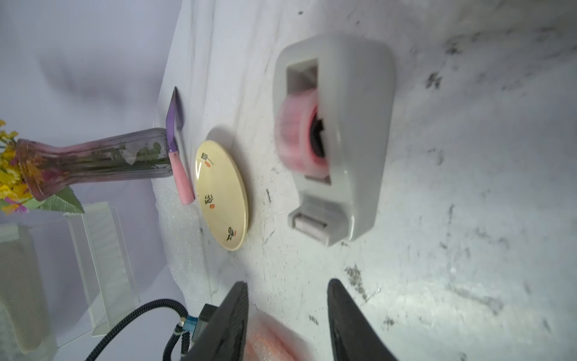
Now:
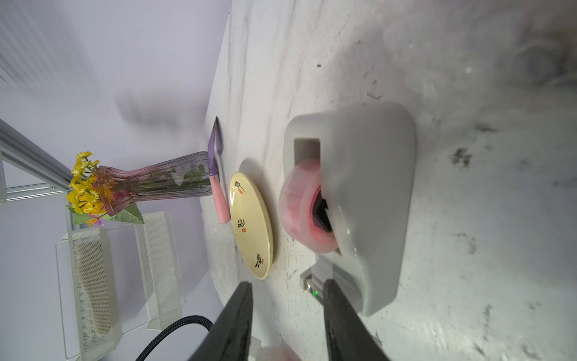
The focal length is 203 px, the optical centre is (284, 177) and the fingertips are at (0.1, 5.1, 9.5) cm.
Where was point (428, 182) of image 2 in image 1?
[405, 109]
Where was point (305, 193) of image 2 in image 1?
[302, 117]
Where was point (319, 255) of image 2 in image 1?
[305, 195]
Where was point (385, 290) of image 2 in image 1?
[366, 216]
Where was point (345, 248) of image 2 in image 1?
[337, 171]
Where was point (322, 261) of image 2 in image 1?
[308, 201]
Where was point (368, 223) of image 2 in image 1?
[358, 143]
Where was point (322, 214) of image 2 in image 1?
[317, 138]
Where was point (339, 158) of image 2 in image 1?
[337, 74]
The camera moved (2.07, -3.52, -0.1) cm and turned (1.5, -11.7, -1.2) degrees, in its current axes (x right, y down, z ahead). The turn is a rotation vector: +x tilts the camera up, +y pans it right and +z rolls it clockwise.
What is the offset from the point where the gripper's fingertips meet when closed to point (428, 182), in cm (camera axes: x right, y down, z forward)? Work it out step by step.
Match in image 1: (405, 109)
Lens distortion: small
With the camera's turn undone = (405, 109) rotated by (-1.5, 11.7, 1.2) degrees = (470, 108)
Shift in y = 108 - 182 = -74 px
Pixels from centre = 108 - 177 = -69 px
Depth = (focal length * move down - pixels from centre * move ahead) / shift = (203 * (-3.52) - (-69) * (-0.1)) / (-74) = (-714.56 - 6.9) / (-74) = -721.46 / (-74) = 9.7 cm
Right of the camera = (x - centre x) * depth / focal length = (428 - 284) * 9.7 / 203 = 6.9 cm
Down from the camera = (y - centre y) * depth / focal length = (182 - 177) * 9.7 / 203 = 0.2 cm
From the fingertips = (right, down, depth) - fingertips = (6.9, 0.2, 9.7) - (0.1, 5.1, 9.5) = (6.8, -4.9, 0.2) cm
Between the fingers? no
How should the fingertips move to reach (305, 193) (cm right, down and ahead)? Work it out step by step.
Match in image 1: (302, 117)
Lens distortion: small
With the camera's turn undone = (302, 117) rotated by (-1.5, 11.7, 1.2) degrees = (346, 121)
Shift in y = 121 - 193 = -72 px
Pixels from centre = 121 - 177 = -56 px
Depth = (focal length * move down - pixels from centre * move ahead) / shift = (203 * (-3.52) - (-56) * (-0.1)) / (-72) = (-714.56 - 5.6) / (-72) = -720.16 / (-72) = 10.0 cm
Right of the camera = (x - centre x) * depth / focal length = (305 - 284) * 10.0 / 203 = 1.0 cm
Down from the camera = (y - centre y) * depth / focal length = (193 - 177) * 10.0 / 203 = 0.8 cm
From the fingertips = (right, down, depth) - fingertips = (1.0, 0.8, 10.0) - (0.1, 5.1, 9.5) = (0.9, -4.3, 0.5) cm
Between the fingers? no
